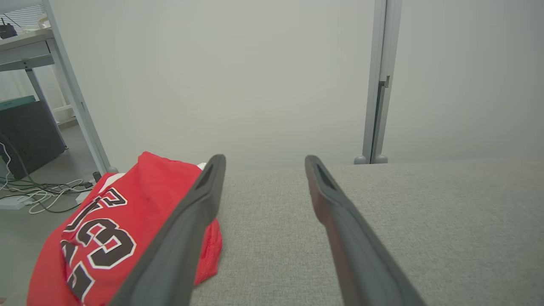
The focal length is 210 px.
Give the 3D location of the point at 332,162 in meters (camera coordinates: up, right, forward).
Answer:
(-0.050, 0.217, 0.729)

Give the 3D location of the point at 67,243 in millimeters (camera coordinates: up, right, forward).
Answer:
(-107, -230, 225)

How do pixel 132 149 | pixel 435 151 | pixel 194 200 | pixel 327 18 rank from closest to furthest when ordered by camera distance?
pixel 194 200 < pixel 327 18 < pixel 435 151 < pixel 132 149

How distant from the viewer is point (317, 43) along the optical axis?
58.4cm

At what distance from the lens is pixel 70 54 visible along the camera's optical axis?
0.65 m

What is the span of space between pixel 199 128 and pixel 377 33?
0.62 m

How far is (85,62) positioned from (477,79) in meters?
1.22

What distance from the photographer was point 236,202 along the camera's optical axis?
1.131ft

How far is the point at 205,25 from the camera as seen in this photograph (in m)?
0.59

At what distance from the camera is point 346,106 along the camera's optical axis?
65.0 centimetres

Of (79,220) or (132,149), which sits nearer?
(79,220)

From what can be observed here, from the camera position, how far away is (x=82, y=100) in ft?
2.38

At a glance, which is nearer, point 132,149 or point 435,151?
point 435,151

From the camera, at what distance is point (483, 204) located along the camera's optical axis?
27.7 centimetres

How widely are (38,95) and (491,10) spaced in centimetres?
249.5

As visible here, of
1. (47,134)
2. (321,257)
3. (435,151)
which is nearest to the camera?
(321,257)

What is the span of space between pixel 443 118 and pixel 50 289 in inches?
36.27

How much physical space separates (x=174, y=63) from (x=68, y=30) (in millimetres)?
357

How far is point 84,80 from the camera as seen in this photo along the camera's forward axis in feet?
2.25

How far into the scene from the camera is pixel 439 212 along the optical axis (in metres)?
0.27

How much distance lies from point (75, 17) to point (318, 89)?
780mm

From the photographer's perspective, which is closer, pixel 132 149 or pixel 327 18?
pixel 327 18

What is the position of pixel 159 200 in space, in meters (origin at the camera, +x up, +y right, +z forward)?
(-0.066, -0.141, 0.264)
